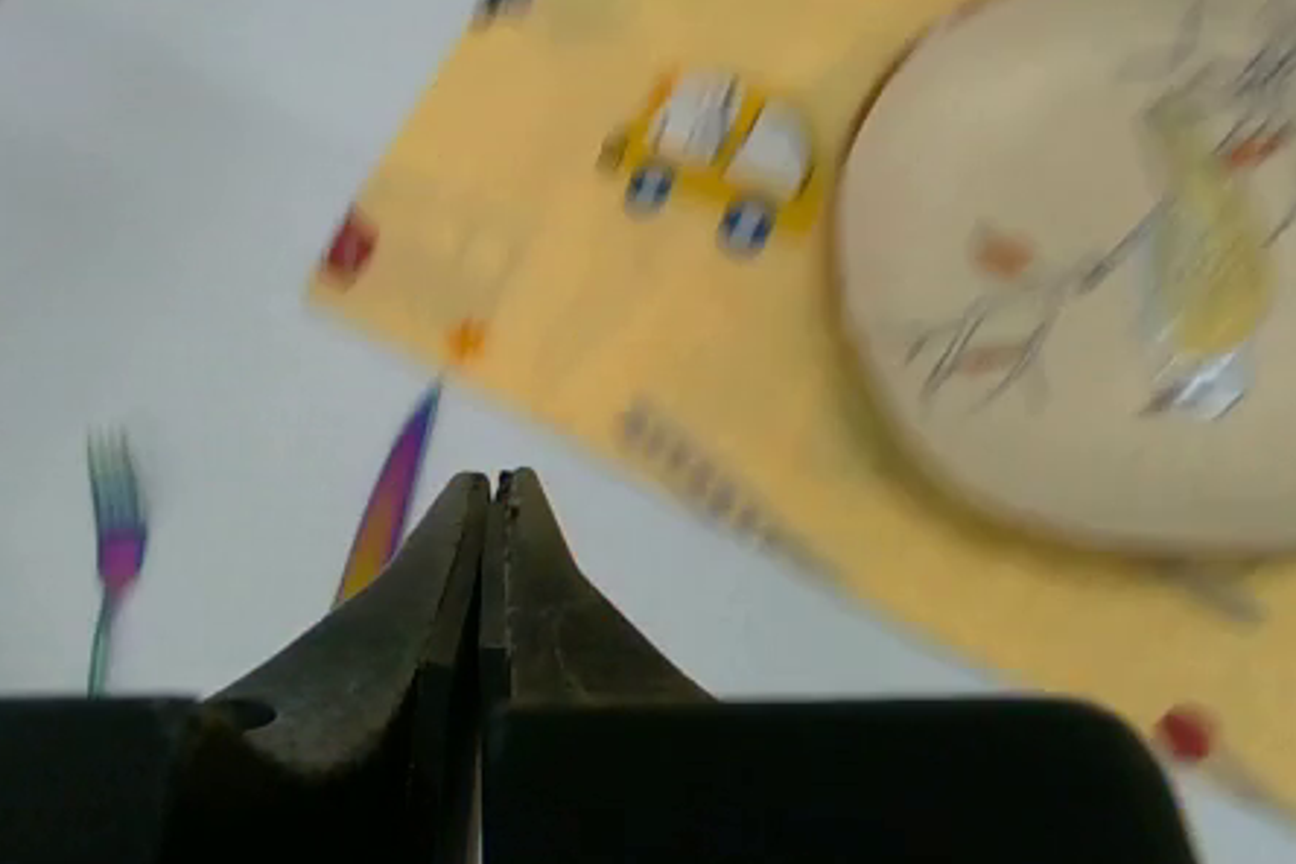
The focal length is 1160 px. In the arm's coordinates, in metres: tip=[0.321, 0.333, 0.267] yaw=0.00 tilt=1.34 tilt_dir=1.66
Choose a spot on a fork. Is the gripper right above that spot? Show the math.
Fork: at (118, 515)
Going straight down, the gripper lands at: (793, 723)
Error right in the image ≈ -0.256 m
Error up in the image ≈ 0.091 m
Image right, in the arm's axes = (cos(yaw), sin(yaw)) = (cos(0.00), sin(0.00)) = (1.000, 0.000)
Image up, in the arm's axes = (-sin(yaw), cos(yaw)) = (0.000, 1.000)
Move = error right × image right + error up × image up = -0.256 × (1.000, 0.000) + 0.091 × (0.000, 1.000) = (-0.256, 0.091) m
Goal = tip + move = (0.321, 0.333) + (-0.256, 0.091) = (0.065, 0.424) m
Length of the move = √((-0.256)² + 0.091²) = 0.272 m
Lined up (within 0.02 m)? 0.272 ≥ 0.02, so no
